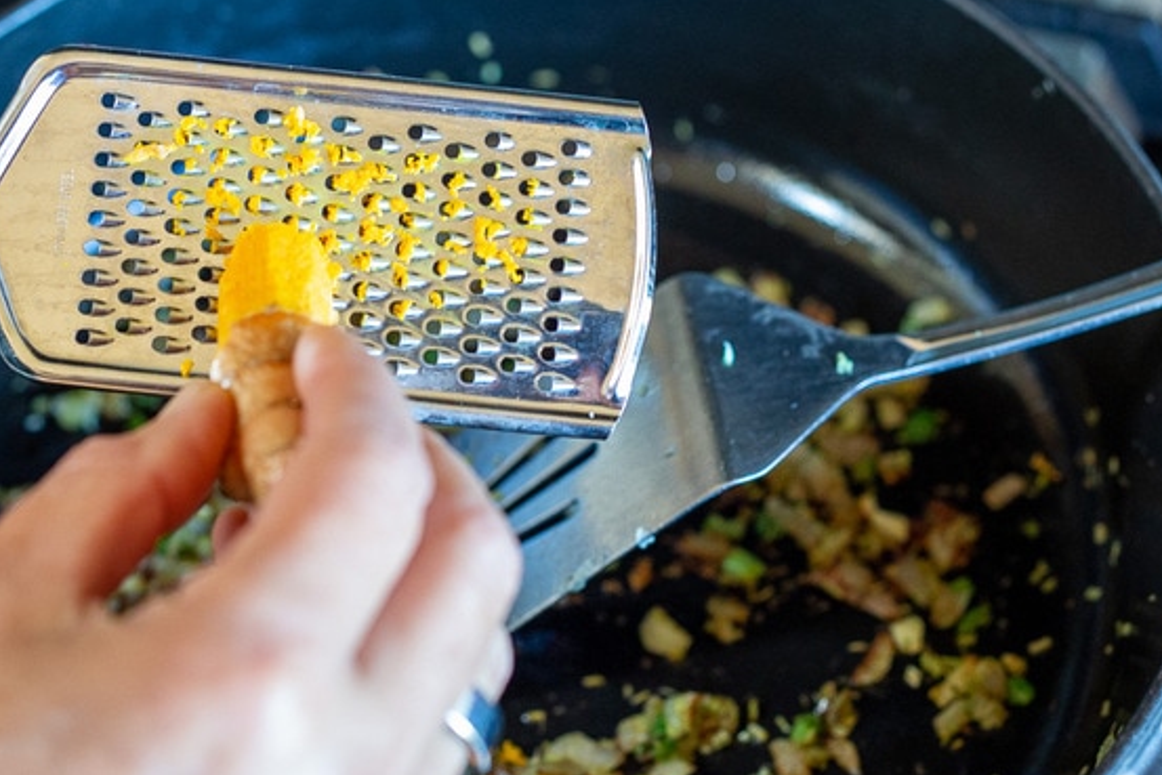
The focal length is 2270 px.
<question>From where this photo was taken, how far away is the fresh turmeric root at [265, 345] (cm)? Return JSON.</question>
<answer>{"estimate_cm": 40}</answer>
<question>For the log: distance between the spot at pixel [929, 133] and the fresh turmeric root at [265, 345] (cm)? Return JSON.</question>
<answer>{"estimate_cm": 24}</answer>
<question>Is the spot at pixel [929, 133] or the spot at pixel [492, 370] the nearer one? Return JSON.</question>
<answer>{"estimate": "spot at pixel [492, 370]"}</answer>
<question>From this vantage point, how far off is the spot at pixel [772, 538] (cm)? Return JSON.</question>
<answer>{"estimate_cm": 53}</answer>
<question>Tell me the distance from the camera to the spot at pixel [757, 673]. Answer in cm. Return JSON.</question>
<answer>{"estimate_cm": 51}</answer>
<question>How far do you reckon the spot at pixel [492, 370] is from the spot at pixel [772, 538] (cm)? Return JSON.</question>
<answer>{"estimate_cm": 11}</answer>
